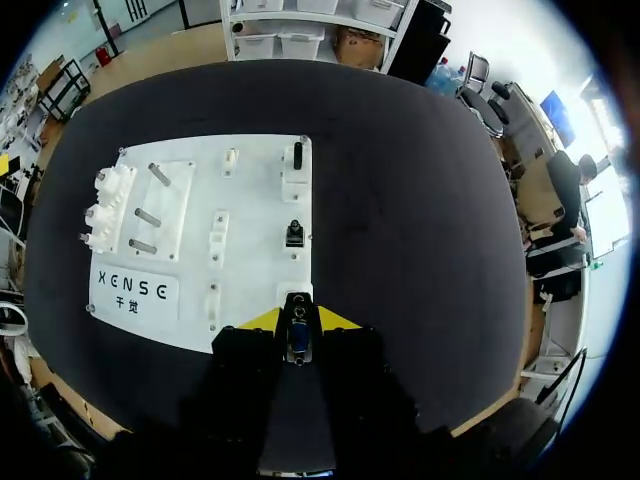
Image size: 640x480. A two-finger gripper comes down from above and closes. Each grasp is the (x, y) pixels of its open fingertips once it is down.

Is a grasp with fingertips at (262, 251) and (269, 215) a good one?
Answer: No

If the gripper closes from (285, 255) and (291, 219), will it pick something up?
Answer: Yes

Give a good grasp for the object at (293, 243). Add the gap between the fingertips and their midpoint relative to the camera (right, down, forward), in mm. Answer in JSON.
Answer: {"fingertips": [[273, 237], [314, 237]], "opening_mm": 40, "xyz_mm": [-14, 3, 206]}

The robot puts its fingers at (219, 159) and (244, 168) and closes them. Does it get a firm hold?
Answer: Yes

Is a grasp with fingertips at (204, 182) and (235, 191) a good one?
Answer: No

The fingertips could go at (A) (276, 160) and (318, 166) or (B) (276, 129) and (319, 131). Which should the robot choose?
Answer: A

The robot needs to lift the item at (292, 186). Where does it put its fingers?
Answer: [[274, 160], [320, 169]]

